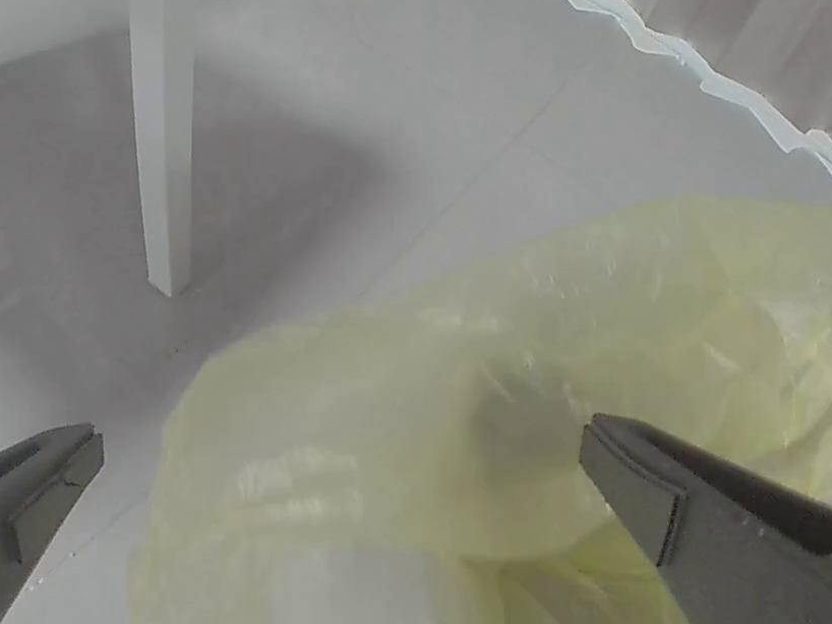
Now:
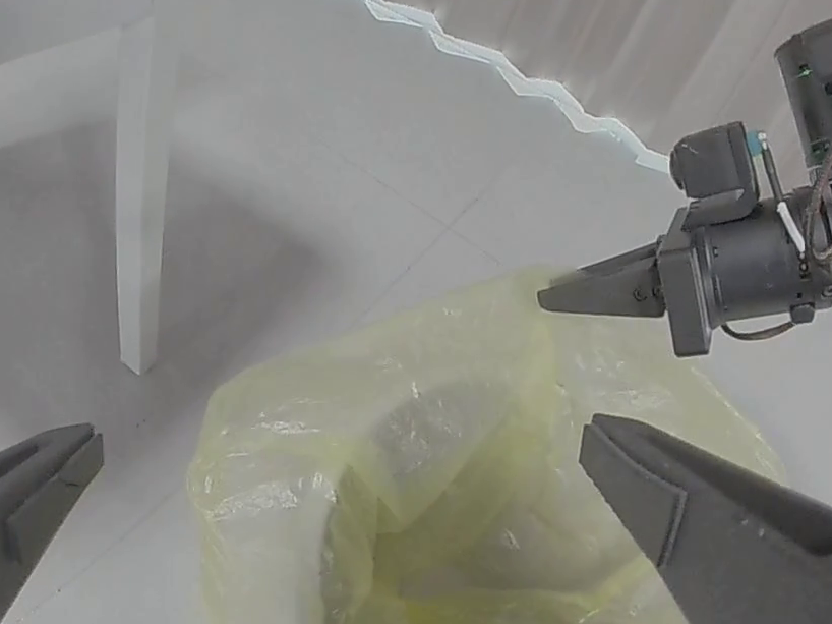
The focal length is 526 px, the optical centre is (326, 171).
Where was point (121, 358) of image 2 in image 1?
[149, 278]
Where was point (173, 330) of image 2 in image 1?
[209, 247]
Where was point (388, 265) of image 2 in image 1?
[450, 177]
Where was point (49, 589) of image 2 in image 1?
[63, 554]
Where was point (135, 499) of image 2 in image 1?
[166, 444]
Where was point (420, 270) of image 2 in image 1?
[486, 183]
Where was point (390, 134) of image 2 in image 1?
[443, 42]
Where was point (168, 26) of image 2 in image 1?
out of view
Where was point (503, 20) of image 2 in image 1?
out of view
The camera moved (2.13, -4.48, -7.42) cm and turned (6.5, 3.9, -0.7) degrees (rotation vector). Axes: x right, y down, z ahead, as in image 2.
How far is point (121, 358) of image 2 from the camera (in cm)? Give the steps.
In image 1: (149, 278)
Lens distortion: too large to triangulate
Estimated depth: about 46.1 cm
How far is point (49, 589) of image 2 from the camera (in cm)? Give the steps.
In image 1: (63, 554)
Lens distortion: too large to triangulate
Estimated depth: about 29.5 cm
